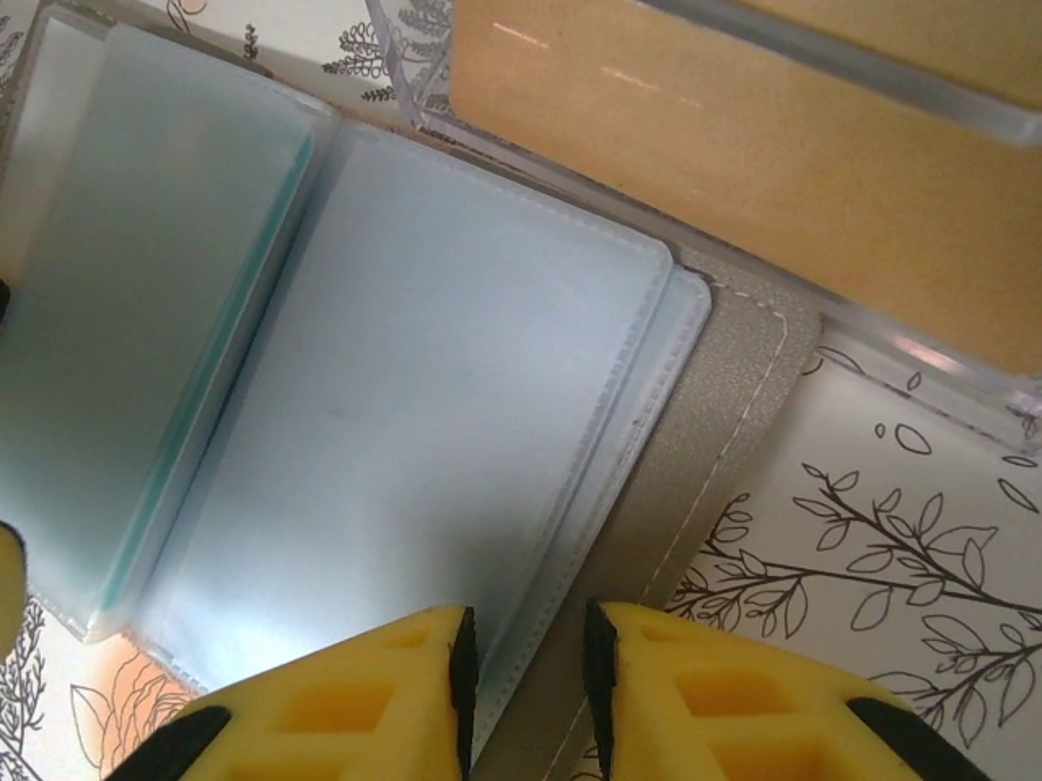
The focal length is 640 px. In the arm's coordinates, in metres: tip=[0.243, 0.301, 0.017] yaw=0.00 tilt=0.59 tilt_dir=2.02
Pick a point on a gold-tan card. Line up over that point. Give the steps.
Gold-tan card: pixel (733, 147)
Spot straight below the gripper: (533, 632)
Error right in the picture ≈ 0.031 m
Error up in the picture ≈ 0.063 m
Picture right, in the arm's axes = (cos(yaw), sin(yaw)) = (cos(0.00), sin(0.00)) = (1.000, 0.000)
Picture up, in the arm's axes = (-sin(yaw), cos(yaw)) = (0.000, 1.000)
Move = error right × picture right + error up × picture up = 0.031 × (1.000, 0.000) + 0.063 × (0.000, 1.000) = (0.031, 0.063) m
New position = tip + move = (0.243, 0.301) + (0.031, 0.063) = (0.274, 0.364) m
Distance to move = √(0.031² + 0.063²) = 0.070 m
Lined up to begin with (within 0.02 m)? 0.070 ≥ 0.02, so no
